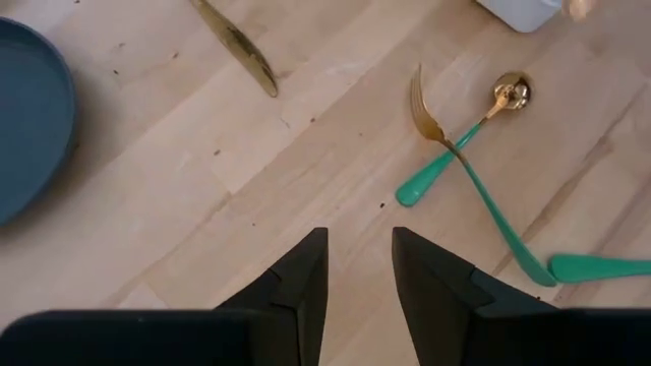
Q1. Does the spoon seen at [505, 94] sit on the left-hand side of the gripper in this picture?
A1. No

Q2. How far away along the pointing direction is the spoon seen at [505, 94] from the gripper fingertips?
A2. Roughly 200 millimetres ahead of the tips.

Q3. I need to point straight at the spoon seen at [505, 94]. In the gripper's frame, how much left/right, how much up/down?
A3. Go 144 millimetres right and 34 millimetres up.

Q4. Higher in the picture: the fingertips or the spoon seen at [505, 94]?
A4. In the picture, the spoon seen at [505, 94] appears higher than the fingertips.

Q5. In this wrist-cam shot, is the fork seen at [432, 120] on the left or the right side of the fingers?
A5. Going by the photo, right.

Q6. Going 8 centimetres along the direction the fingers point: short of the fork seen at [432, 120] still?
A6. Yes

